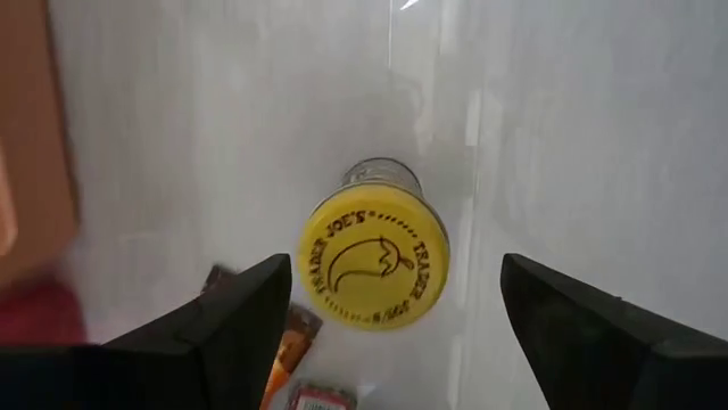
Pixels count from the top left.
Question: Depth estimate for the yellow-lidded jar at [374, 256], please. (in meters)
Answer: About 0.113 m.

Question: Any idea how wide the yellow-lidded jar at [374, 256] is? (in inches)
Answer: About 1.8 in.

